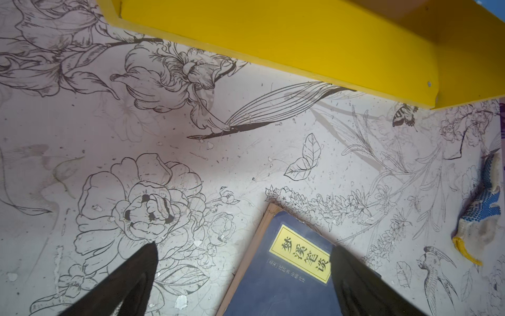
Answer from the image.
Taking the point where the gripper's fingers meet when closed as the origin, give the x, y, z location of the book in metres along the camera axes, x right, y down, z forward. (0.043, 0.079, 0.096)
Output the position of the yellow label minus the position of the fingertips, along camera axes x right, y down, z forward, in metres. (0.055, 0.044, 0.100)
